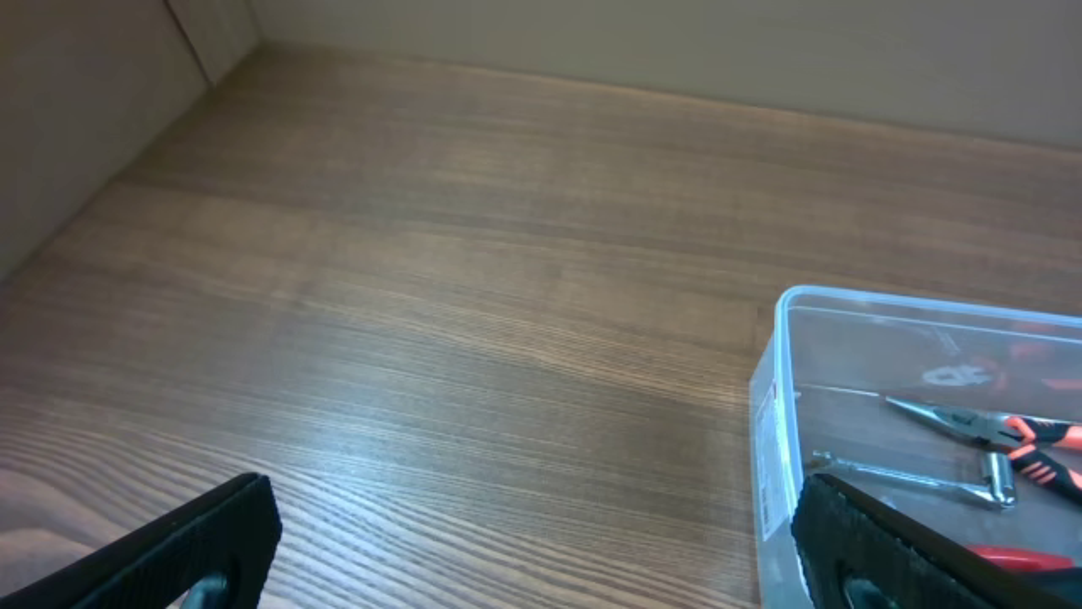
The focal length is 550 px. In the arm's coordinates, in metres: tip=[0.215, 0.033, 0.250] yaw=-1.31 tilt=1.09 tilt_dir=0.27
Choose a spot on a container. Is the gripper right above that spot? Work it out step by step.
Container: at (956, 354)
Where the gripper would land: below the picture
Offset right in the picture ≈ 0.268 m
Offset up in the picture ≈ 0.159 m
Picture right, in the arm's axes = (cos(yaw), sin(yaw)) = (cos(-1.31), sin(-1.31)) = (0.258, -0.966)
Picture up, in the arm's axes = (-sin(yaw), cos(yaw)) = (0.966, 0.258)
Move = offset right · picture right + offset up · picture up = 0.268 · (0.258, -0.966) + 0.159 · (0.966, 0.258) = (0.223, -0.218) m
Target = tip + move = (0.215, 0.033) + (0.223, -0.218) = (0.438, -0.185) m
Distance to move = √(0.223² + (-0.218)²) = 0.312 m
Lined up (within 0.02 m)? 0.312 ≥ 0.02, so no
